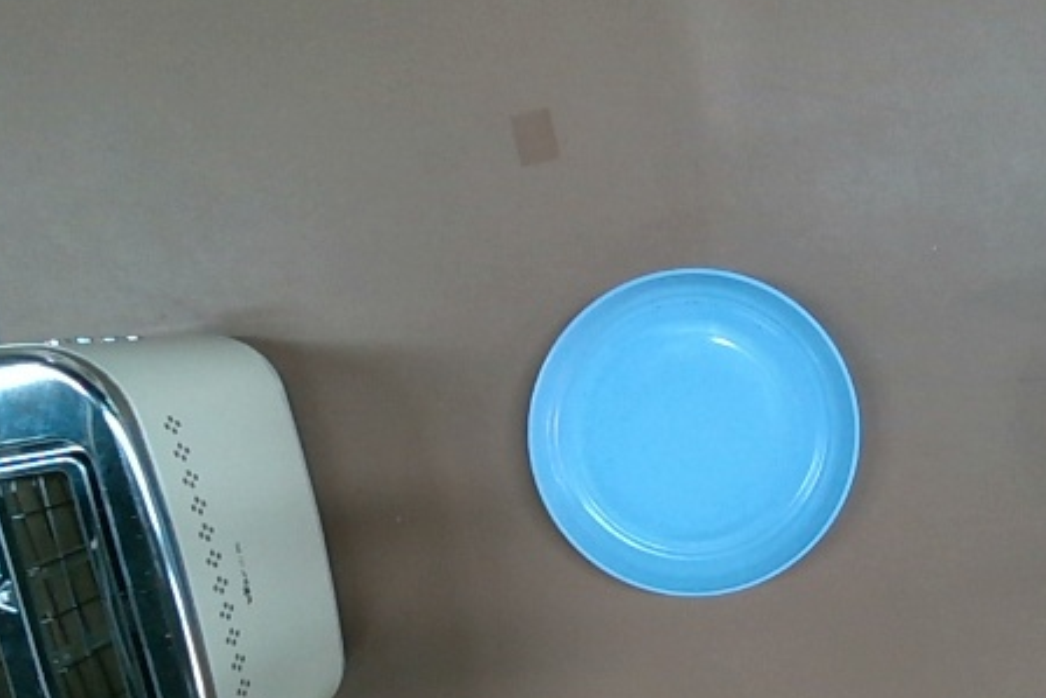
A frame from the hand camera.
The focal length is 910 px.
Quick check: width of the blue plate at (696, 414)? ~198 mm
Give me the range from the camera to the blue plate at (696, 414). ~556 mm
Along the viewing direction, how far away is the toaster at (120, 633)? ~401 mm
